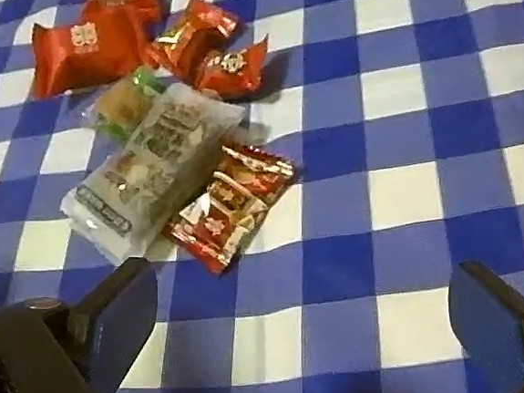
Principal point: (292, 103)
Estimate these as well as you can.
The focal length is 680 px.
Provide the 3D position vector of the dark red foil sachet in the camera's frame, axes x right, y down, z forward, in inches.
=> [-1.1, 1.5, 10.7]
